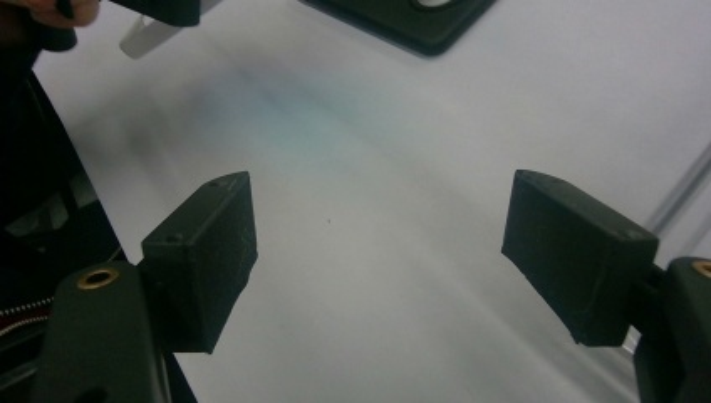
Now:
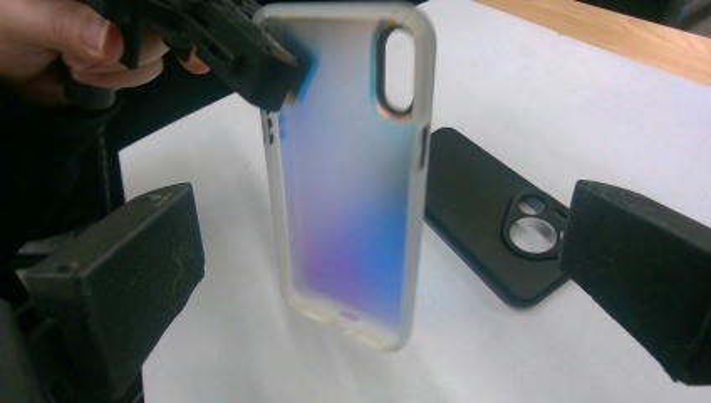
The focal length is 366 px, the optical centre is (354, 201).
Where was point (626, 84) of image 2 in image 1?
out of view
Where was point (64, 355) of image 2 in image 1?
on the gripper
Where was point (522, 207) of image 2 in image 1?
out of view
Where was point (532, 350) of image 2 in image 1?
[444, 82]
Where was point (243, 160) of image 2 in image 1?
hidden
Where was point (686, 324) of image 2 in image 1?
on the gripper
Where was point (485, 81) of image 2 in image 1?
out of view
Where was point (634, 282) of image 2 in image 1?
on the gripper
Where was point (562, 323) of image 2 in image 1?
[468, 55]
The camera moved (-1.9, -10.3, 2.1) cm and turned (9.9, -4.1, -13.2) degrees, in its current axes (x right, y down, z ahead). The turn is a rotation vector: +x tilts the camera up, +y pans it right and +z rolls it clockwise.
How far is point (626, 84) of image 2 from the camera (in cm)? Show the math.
In image 1: out of view, so can't triangulate
Estimated depth ≈ 32.6 cm
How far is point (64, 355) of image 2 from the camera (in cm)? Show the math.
In image 1: it moves with the camera, so can't triangulate
Estimated depth ≈ 5.4 cm
